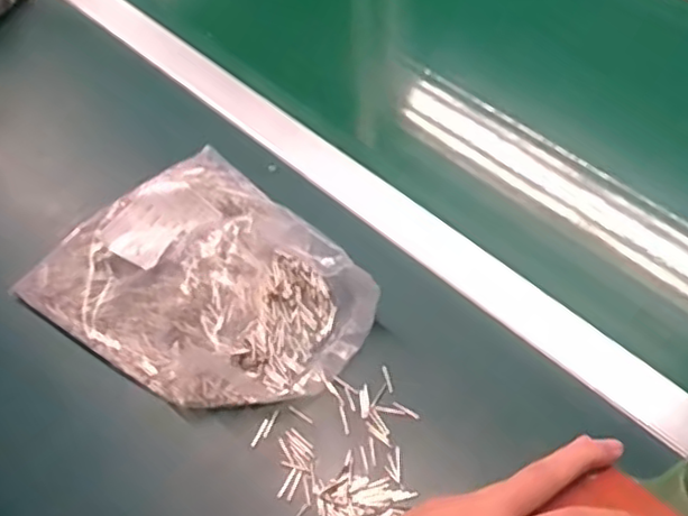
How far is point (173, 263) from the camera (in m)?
0.496
